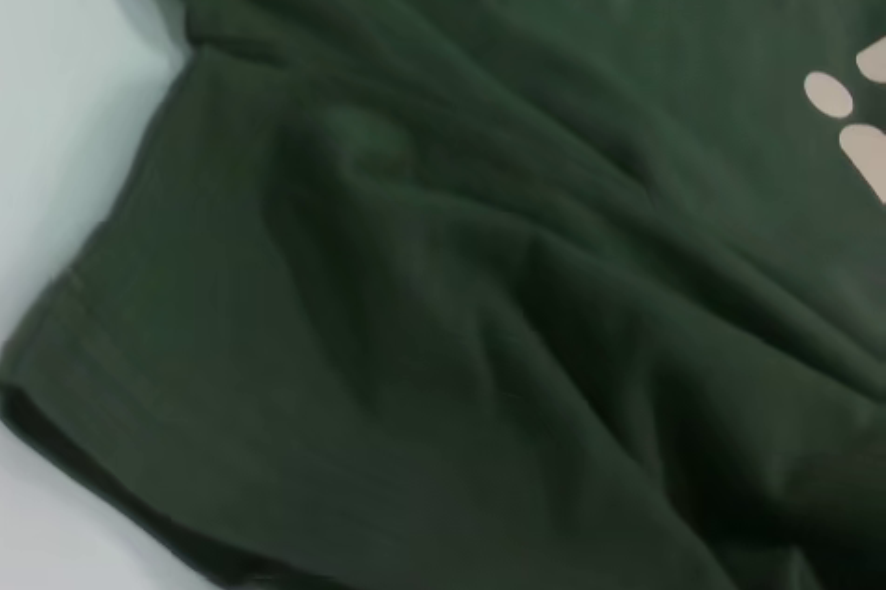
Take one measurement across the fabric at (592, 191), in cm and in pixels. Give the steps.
Actual size ≈ 17.0 cm
Endpoints: (125, 191), (872, 191)
Apparent size = 872 − 125 = 747 px
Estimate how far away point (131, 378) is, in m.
0.205
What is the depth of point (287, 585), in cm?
19.9
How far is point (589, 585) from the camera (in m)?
0.205
